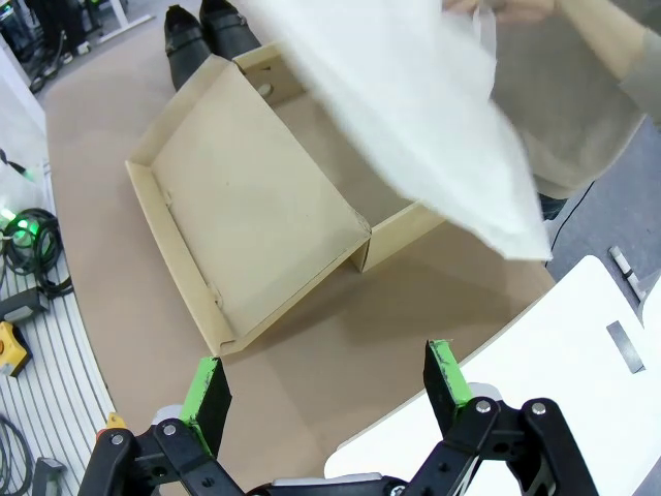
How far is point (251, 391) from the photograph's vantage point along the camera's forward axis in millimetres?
412

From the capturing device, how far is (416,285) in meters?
0.45

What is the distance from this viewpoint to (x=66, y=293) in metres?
0.63

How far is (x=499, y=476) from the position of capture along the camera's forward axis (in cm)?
31.0

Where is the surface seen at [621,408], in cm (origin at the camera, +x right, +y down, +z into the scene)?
(31.6, 15.9, 28.9)

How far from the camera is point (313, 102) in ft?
1.91

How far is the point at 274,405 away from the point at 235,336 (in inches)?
3.82

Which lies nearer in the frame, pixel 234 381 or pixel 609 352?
pixel 609 352

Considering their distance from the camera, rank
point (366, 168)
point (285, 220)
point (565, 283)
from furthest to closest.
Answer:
1. point (366, 168)
2. point (285, 220)
3. point (565, 283)

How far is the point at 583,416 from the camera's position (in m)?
0.30

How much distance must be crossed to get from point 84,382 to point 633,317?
0.81m

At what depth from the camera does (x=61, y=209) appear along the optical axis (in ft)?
1.91

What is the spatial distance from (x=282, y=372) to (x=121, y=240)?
34.0cm

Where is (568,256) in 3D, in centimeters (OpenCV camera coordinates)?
(82.1, -1.0, 108.8)

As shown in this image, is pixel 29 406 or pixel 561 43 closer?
pixel 561 43

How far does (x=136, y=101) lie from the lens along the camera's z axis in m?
0.67

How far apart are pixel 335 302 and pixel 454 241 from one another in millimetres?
171

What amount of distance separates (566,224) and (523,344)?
110.1 cm

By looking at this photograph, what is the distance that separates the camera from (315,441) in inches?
14.93

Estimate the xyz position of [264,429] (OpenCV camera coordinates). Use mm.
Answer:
(-67, 190, 390)

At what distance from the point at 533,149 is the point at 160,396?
61.0 cm

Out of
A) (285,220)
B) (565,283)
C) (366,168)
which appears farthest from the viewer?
(366,168)

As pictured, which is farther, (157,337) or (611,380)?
(157,337)
